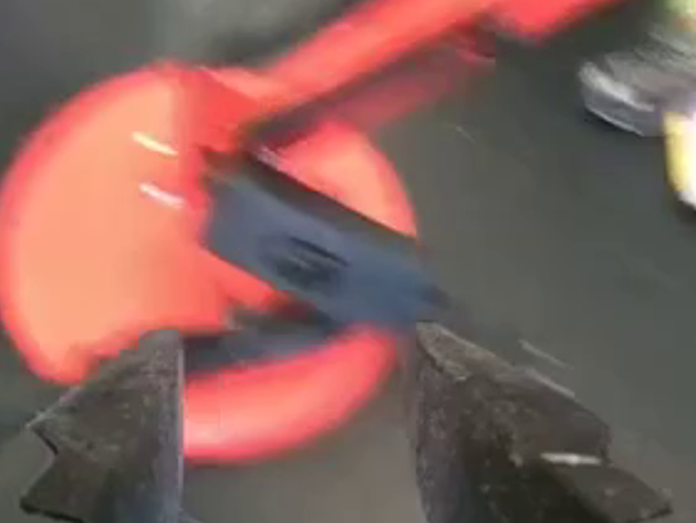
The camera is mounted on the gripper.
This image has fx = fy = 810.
the depth at the spot at pixel column 610, row 38?
Options: 13.6 centimeters | 61.4 centimeters | 37.1 centimeters | 22.4 centimeters
Answer: 37.1 centimeters
Is the spot at pixel column 281, row 182 in excess of 50 centimeters from the lens?
Options: No | Yes
Answer: No
Estimate the distance from the camera to the spot at pixel column 261, row 385.
Options: 37.4 centimeters | 26.6 centimeters
Answer: 26.6 centimeters
Of the two, the spot at pixel column 147, row 439 and the spot at pixel column 291, row 350, which one is farther back?
Options: the spot at pixel column 291, row 350 | the spot at pixel column 147, row 439
Answer: the spot at pixel column 291, row 350
please estimate depth for the spot at pixel column 370, row 226
Options: 20.3 centimeters | 9.9 centimeters | 41.6 centimeters | 85.2 centimeters
Answer: 20.3 centimeters
From this vantage point, how far off is the spot at pixel column 613, row 442?
Options: 16.4 centimeters | 11.3 centimeters | 23.9 centimeters | 7.7 centimeters
Answer: 7.7 centimeters
Give an estimate of the distance between the spot at pixel column 291, row 350 and the spot at pixel column 610, row 38.
Options: 21.8 centimeters | 39.6 centimeters
Answer: 21.8 centimeters
The spot at pixel column 147, row 439 from the spot at pixel column 613, row 442, distance?
Options: 4.2 centimeters | 2.1 centimeters | 3.0 centimeters | 5.9 centimeters
Answer: 4.2 centimeters
